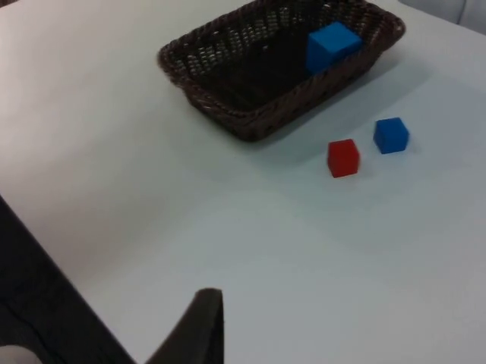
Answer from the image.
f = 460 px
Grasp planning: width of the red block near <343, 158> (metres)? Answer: 0.036 metres.
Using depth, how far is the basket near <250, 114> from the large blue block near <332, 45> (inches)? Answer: 6.4 inches.
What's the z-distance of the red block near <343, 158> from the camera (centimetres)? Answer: 51.4 centimetres.
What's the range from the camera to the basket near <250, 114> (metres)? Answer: 0.509 metres.
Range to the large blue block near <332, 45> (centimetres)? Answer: 58.6 centimetres.
